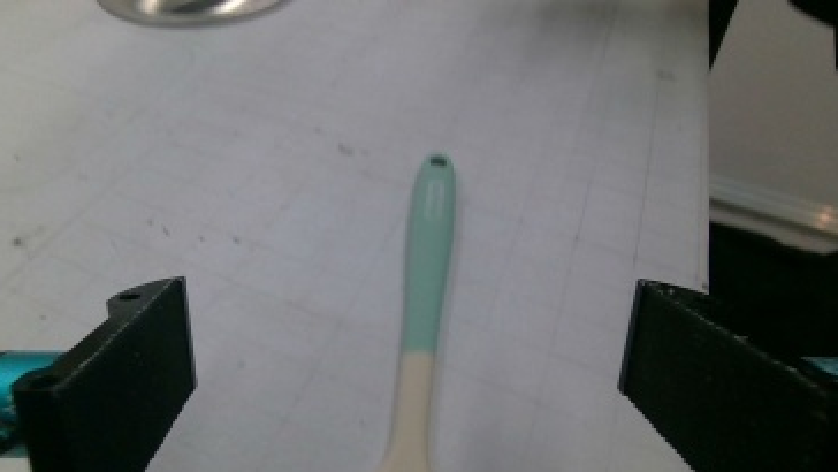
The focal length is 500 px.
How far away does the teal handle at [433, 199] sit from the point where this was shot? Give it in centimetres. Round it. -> 22 centimetres
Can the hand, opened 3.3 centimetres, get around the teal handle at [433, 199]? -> yes
